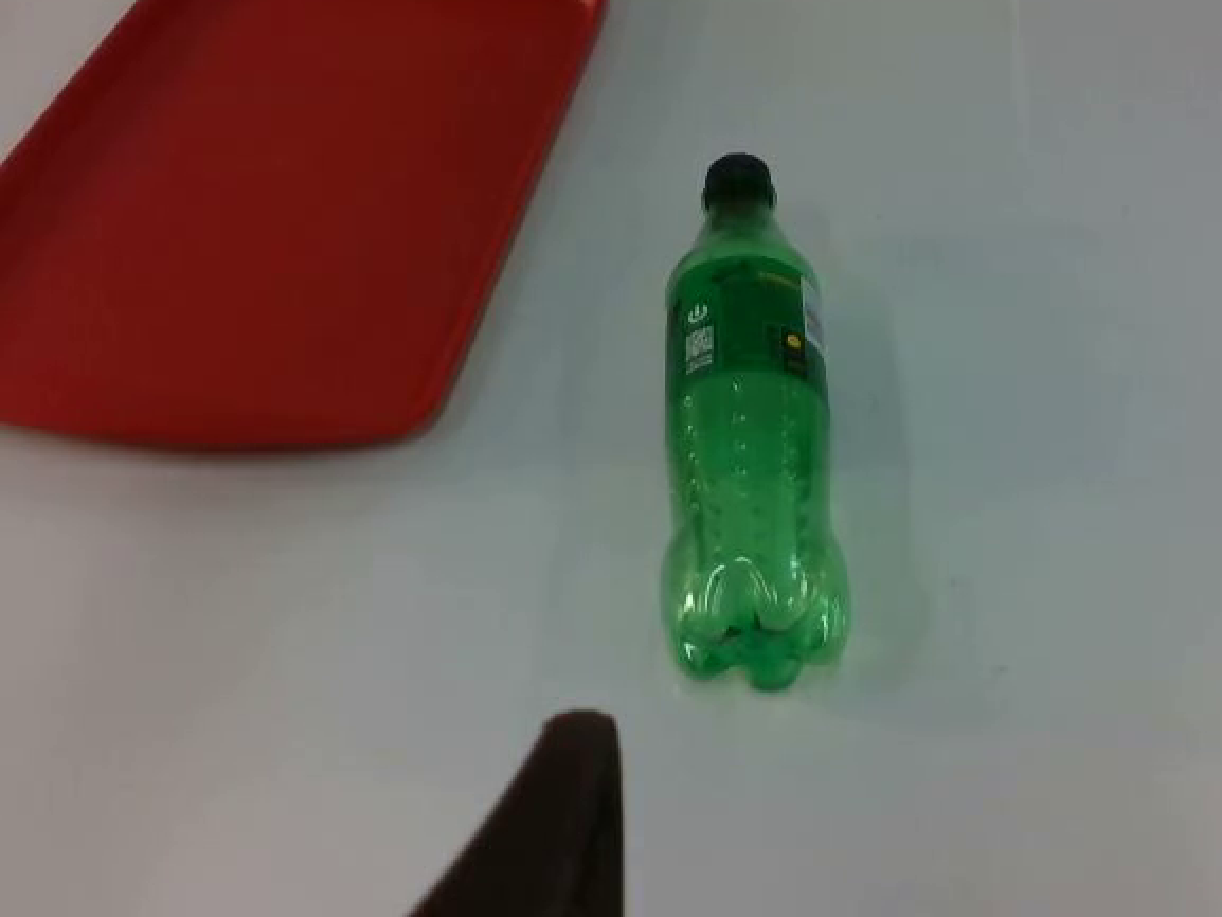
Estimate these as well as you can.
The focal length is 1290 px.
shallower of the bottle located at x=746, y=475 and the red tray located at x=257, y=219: the bottle
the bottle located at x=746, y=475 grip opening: 58 mm
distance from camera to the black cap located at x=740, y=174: 547 mm
